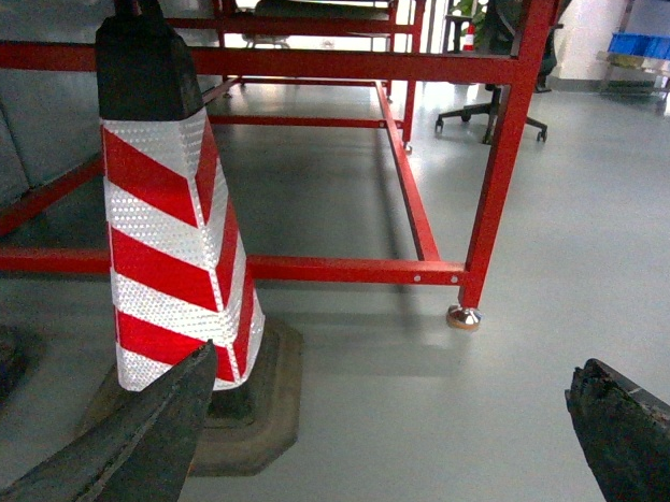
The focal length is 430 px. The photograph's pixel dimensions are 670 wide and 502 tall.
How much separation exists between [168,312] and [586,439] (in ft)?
2.04

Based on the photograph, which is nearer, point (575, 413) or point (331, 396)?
point (575, 413)

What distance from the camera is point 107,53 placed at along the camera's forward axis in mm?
509

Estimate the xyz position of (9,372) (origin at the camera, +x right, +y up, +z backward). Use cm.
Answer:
(-60.9, -22.8, -81.1)

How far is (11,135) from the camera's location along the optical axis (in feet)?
4.50

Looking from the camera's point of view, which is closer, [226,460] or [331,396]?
[226,460]

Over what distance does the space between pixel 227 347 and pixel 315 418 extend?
236 millimetres

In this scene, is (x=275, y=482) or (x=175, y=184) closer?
(x=175, y=184)

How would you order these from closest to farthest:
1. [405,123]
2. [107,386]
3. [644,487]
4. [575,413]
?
[644,487] → [575,413] → [107,386] → [405,123]

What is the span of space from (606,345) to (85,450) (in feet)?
3.80

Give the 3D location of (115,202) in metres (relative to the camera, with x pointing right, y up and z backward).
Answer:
(-0.286, 0.063, -0.570)

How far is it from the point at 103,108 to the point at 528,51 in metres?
0.64

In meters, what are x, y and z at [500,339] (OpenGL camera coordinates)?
(0.384, -0.205, -0.991)

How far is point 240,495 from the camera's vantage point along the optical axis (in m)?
0.66

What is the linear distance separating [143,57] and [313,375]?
631 mm

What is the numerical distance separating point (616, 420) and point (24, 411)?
37.94 inches

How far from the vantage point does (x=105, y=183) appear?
22.45 inches

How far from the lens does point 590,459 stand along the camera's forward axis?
0.323 ft

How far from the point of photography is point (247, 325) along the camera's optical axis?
748mm

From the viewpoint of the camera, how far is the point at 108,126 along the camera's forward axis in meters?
0.53

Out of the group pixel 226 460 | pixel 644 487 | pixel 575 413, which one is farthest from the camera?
pixel 226 460

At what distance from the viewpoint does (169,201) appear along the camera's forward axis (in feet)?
1.88

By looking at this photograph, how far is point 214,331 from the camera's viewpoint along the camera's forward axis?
651 millimetres
